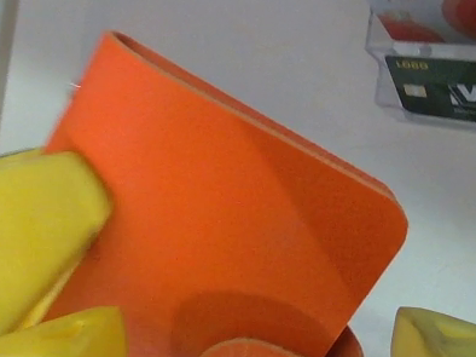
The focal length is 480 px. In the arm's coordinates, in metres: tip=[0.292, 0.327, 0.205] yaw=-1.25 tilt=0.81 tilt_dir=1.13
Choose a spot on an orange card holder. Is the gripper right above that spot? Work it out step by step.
Orange card holder: at (239, 251)
Spot straight below the gripper: (259, 329)
Error right in the image ≈ -0.002 m
Error up in the image ≈ 0.015 m
Image right, in the arm's axes = (cos(yaw), sin(yaw)) = (cos(-1.25), sin(-1.25)) = (0.315, -0.949)
Image up, in the arm's axes = (-sin(yaw), cos(yaw)) = (0.949, 0.315)
Move = error right × image right + error up × image up = -0.002 × (0.315, -0.949) + 0.015 × (0.949, 0.315) = (0.014, 0.007) m
Goal = tip + move = (0.292, 0.327) + (0.014, 0.007) = (0.306, 0.334) m
Distance to move = √(0.014² + 0.007²) = 0.016 m
Lined up (within 0.02 m)? 0.016 < 0.02, so yes
